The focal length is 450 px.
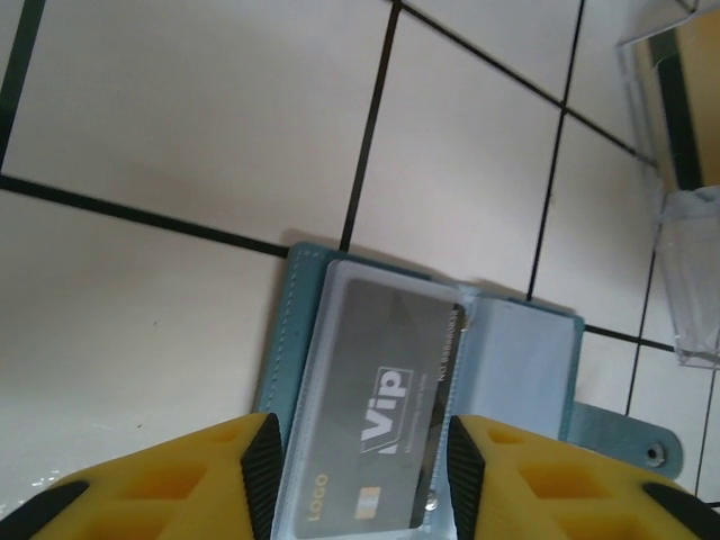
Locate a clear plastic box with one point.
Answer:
[681, 169]

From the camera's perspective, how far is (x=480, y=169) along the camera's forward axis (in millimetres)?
187

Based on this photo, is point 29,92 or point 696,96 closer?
point 29,92

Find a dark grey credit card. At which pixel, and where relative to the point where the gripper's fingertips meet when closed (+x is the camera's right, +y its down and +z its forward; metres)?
[383,394], offset (0.007, 0.008, 0.060)

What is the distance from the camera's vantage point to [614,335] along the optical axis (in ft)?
0.793

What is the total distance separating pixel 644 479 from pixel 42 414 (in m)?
0.135

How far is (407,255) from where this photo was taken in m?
0.170

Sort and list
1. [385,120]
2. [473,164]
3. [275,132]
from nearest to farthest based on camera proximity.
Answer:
[275,132] → [385,120] → [473,164]

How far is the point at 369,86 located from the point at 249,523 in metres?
0.140

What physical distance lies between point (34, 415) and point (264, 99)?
11.0cm

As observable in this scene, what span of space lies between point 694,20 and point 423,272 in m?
0.187

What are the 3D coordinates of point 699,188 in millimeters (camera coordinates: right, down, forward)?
(187, -46, 241)

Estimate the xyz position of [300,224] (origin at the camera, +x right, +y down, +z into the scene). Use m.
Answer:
(-0.019, -0.016, 0.148)

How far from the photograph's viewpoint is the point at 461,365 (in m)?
0.178

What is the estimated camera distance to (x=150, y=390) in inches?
5.03

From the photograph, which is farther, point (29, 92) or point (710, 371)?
point (710, 371)

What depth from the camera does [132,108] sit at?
0.400 ft

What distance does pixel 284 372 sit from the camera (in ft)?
0.463

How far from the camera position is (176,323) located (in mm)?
130
